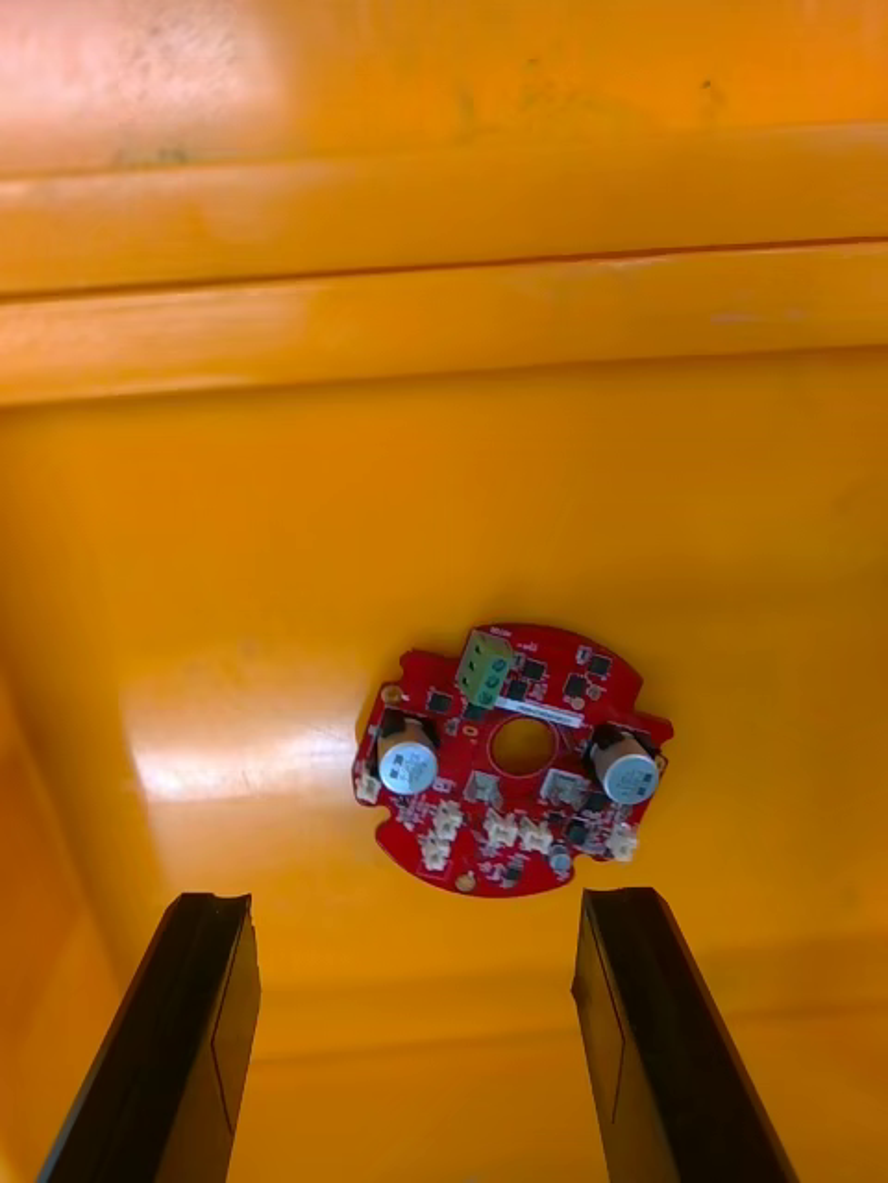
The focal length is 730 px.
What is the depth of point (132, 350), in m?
0.11
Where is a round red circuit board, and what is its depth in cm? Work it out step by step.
Position in the image: (485, 790)
Opposite edges: (366, 718), (648, 802)
Size in the image = sqrt((648 - 366)^2 + (802 - 718)^2) = 294 px
Physical size ≈ 8.3 cm
Distance from the camera = focal length * physical size / size in the image = 730 * 8.3 / 294 = 20.6 cm
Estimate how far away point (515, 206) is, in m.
0.10
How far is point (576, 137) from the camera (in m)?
0.15
